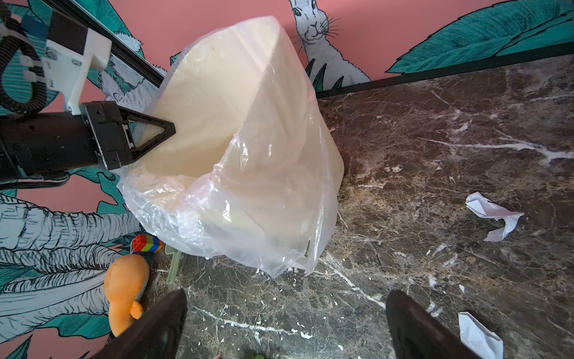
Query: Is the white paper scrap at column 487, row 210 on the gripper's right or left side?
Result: right
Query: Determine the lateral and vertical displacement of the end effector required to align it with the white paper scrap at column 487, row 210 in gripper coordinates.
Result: 26.5 cm to the right and 5.5 cm down
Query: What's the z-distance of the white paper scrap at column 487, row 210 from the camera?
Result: 26.0 cm
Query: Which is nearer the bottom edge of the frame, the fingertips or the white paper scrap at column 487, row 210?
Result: the fingertips
